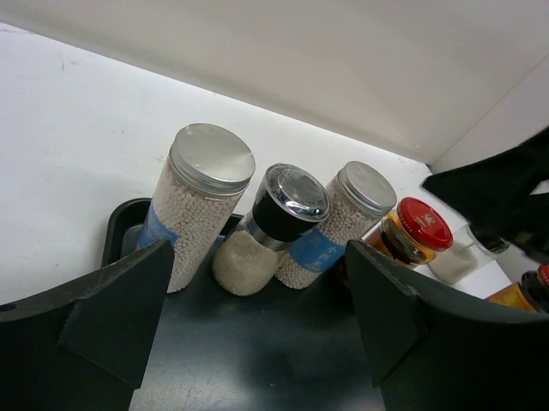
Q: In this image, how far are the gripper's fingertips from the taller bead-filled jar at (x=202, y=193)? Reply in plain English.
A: I estimate 81 millimetres.
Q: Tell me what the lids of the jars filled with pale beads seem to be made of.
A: They seem to be made of silver-colored metal.
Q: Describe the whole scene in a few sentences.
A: Several jars and a grinder stand in a row by a dark tray on a white surface, with a pale wall behind them. Two of the jars hold small pale beads and have silver lids, and others further right have red or dark lids. Dark gripper fingers come in from the bottom of the view, and another dark shape sits at the right edge.
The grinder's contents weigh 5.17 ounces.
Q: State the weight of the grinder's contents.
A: The grinder's contents weigh 5.17 ounces.
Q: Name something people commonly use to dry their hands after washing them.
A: A towel
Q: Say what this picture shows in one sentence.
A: A gripper's dark fingers reach toward a row of jars and a grinder on a white surface.
